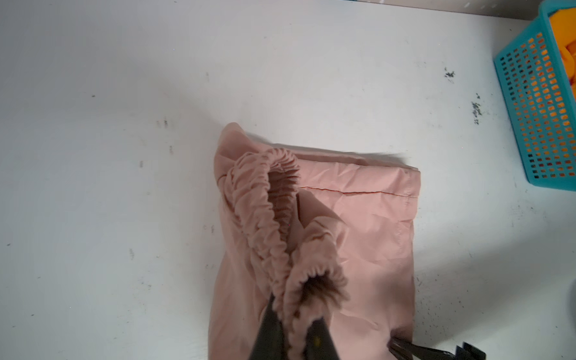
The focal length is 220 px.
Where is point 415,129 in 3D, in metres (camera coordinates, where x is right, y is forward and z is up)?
(0.240, 0.404, 0.089)

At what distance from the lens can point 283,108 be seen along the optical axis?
13.71 inches

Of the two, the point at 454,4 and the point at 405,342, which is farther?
the point at 454,4

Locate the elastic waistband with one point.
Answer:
(267, 219)

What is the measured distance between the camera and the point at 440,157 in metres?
0.410

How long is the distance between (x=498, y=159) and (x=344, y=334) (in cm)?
45.2

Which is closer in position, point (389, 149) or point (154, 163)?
point (154, 163)

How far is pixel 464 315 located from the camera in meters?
0.381

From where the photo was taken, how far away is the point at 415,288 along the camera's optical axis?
1.199 ft

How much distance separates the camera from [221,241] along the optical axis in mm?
304

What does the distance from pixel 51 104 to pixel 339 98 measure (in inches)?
15.89

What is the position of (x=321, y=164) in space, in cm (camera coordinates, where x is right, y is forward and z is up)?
(5.1, 32.7, 2.2)

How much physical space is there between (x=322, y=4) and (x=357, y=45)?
0.094 meters

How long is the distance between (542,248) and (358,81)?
1.632 ft

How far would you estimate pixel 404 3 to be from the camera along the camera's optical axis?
44.3 centimetres

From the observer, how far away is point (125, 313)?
271 mm

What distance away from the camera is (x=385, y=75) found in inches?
15.89

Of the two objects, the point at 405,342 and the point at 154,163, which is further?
the point at 405,342
